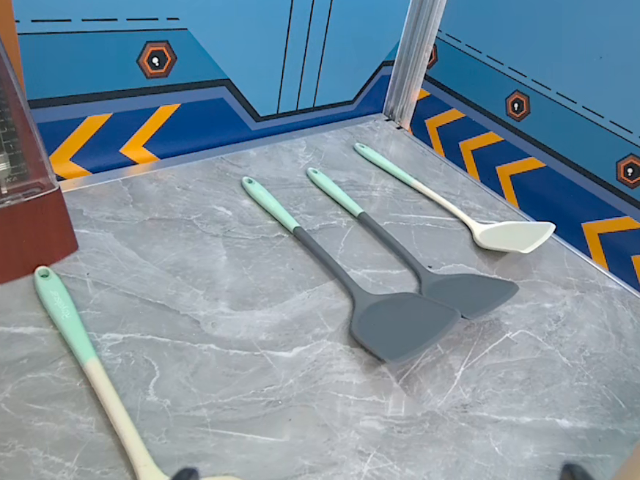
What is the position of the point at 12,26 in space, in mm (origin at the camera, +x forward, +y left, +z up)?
(493, 281, 189)

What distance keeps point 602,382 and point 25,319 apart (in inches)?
21.25

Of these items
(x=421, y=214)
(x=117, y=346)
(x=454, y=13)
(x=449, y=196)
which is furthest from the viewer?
(x=454, y=13)

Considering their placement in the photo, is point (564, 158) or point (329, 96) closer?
point (564, 158)

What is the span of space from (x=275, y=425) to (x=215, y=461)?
5.0 centimetres

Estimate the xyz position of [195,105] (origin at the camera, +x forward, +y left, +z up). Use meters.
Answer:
(0.668, 0.158, 0.167)

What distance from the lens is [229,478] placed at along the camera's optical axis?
35.0 centimetres

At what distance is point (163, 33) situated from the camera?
1.921ft

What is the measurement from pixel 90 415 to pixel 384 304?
0.867 feet

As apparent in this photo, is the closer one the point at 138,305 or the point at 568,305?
the point at 138,305

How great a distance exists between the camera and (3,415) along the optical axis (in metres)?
0.38

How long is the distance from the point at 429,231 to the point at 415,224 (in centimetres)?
2.1

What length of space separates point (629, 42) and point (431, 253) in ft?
1.26

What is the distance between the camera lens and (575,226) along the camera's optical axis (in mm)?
735

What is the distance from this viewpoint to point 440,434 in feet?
1.37

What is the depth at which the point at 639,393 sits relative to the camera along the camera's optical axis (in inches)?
19.09

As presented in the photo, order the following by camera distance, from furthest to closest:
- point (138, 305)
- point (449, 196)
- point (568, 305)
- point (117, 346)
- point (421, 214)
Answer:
point (449, 196), point (421, 214), point (568, 305), point (138, 305), point (117, 346)

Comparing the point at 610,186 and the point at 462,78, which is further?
the point at 462,78

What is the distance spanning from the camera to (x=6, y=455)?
35.9 cm

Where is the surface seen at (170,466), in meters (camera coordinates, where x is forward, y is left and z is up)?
(0.367, 0.100, -0.146)

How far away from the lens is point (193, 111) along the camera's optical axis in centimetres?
67.0

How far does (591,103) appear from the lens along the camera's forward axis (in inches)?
26.14

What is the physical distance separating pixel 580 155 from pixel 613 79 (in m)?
0.11
